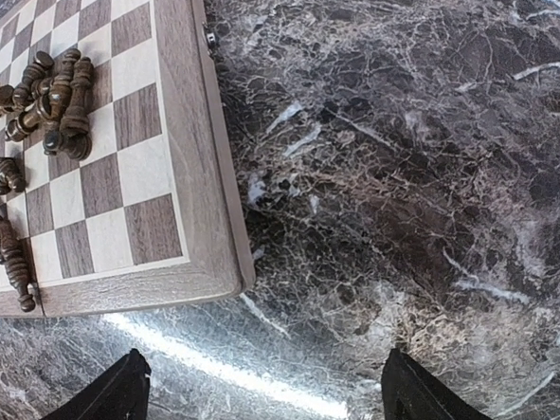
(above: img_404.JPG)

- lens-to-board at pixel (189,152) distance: 15 centimetres
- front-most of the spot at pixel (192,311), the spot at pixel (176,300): the spot at pixel (176,300)
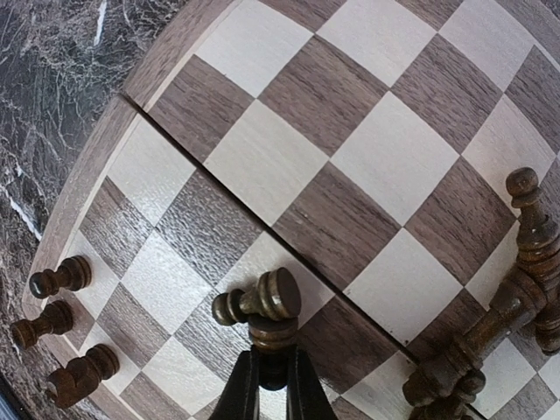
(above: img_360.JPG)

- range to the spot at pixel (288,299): 9 centimetres
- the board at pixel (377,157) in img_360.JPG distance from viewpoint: 9 centimetres
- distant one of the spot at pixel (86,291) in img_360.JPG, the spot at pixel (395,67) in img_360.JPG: the spot at pixel (86,291) in img_360.JPG
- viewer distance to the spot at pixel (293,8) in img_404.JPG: 17 centimetres
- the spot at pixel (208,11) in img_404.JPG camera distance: 18 centimetres
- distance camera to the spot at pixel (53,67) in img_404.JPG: 17 centimetres
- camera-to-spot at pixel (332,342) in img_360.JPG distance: 9 centimetres
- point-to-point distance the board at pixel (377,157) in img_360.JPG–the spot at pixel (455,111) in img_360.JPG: 3 centimetres
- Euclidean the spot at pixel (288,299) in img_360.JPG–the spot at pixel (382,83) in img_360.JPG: 7 centimetres
